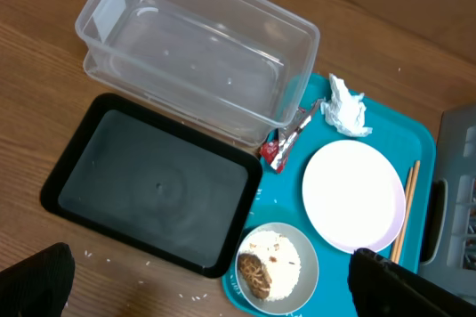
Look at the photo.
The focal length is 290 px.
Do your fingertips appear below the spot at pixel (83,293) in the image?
No.

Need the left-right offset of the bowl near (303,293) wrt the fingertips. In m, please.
I'd say 0.131m to the right.

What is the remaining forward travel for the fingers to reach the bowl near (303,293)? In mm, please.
213mm forward.

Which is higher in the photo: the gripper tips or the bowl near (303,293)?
The gripper tips are higher in the photo.

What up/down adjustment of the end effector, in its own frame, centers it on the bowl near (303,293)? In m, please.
It's 0.282m down.

